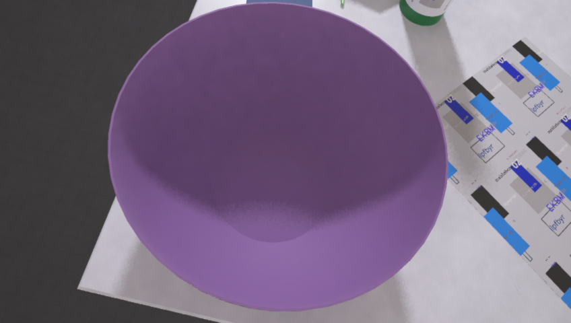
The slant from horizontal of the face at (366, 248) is 55°.
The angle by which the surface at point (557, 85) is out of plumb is 90°.
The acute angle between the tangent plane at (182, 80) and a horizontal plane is 66°.
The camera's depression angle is 66°.
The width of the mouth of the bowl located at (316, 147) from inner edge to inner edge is 21.4 cm.
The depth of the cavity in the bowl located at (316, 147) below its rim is 9.9 cm.
